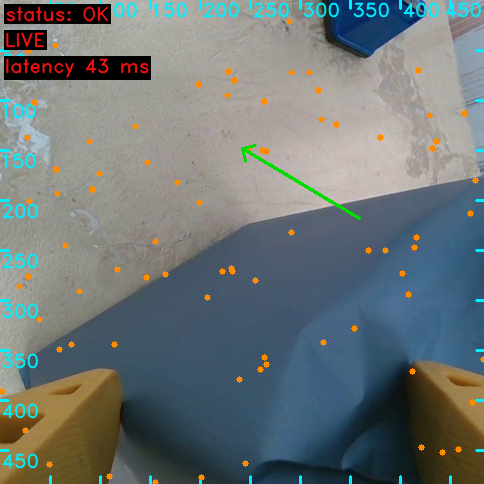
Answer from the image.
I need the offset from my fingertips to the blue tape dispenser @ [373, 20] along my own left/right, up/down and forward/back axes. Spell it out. right: nine centimetres; up: nine centimetres; forward: thirty centimetres
